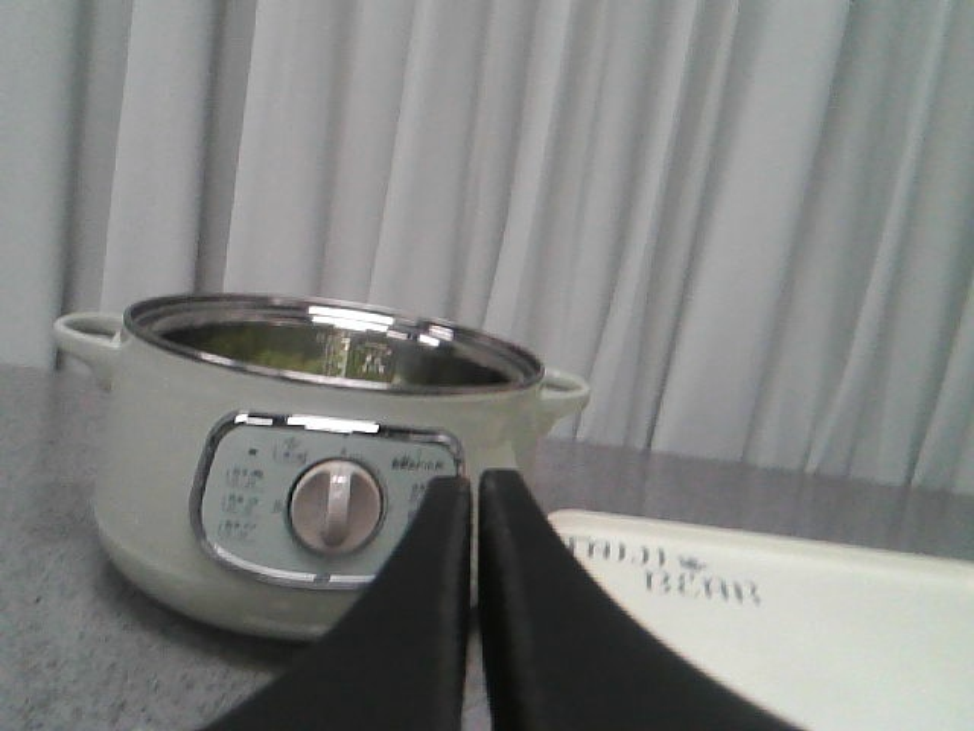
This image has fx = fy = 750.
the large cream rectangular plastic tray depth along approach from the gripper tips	0.256 metres
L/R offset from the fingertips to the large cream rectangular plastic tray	0.234 metres right
